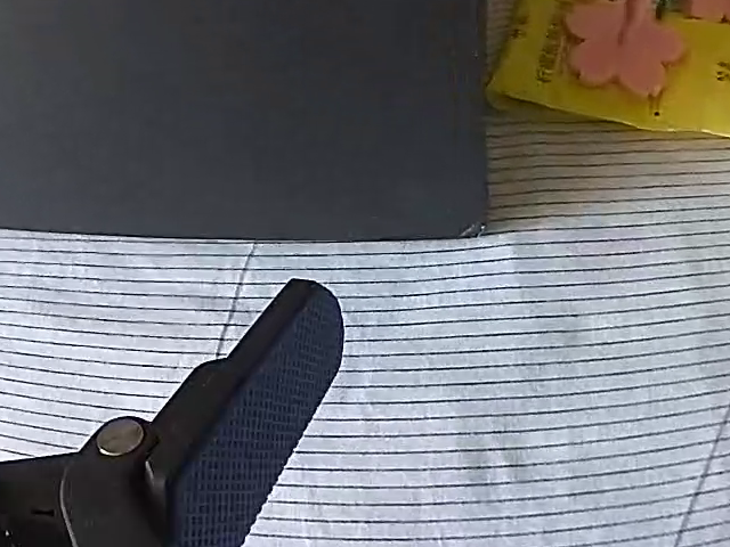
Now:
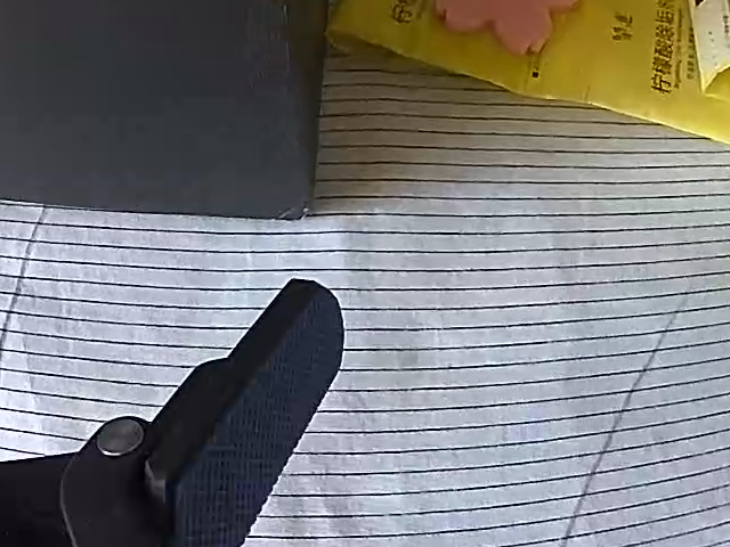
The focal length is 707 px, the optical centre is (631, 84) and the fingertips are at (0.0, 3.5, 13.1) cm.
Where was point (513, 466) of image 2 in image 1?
[657, 418]
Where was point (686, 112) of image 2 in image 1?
out of view
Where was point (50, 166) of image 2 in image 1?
[251, 210]
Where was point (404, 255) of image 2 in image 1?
[563, 259]
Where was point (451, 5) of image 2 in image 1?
[583, 65]
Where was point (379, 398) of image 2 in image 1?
[547, 369]
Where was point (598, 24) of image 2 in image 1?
[703, 70]
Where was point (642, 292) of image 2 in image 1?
out of view
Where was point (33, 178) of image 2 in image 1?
[237, 220]
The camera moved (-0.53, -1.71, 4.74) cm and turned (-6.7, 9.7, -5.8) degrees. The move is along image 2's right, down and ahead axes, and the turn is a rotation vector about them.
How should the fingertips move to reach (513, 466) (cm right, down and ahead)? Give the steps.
Same point in image 1: (657, 418)
Lens distortion: too large to triangulate
Depth ≈ 14.6 cm
Right of the camera ≈ -2.7 cm
Down from the camera ≈ 8.9 cm
From the fingertips = (right, down, depth) − fingertips = (-2.7, 8.9, 14.6) − (0.0, 3.5, 13.1) = (-2.7, 5.4, 1.5) cm
Between the fingers? no
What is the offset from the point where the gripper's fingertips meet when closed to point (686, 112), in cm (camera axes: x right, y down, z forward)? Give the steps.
Same point in image 1: out of view, so can't triangulate
Depth ≈ 20.6 cm
Right of the camera = (x − centre x) × depth ÷ focal length = (686 − 631) × 20.6 ÷ 707 = 1.6 cm
Down from the camera = (y − centre y) × depth ÷ focal length = (112 − 84) × 20.6 ÷ 707 = 0.8 cm
From the fingertips = (right, down, depth) − fingertips = (1.6, 0.8, 20.6) − (0.0, 3.5, 13.1) = (1.6, -2.7, 7.5) cm
Between the fingers? no
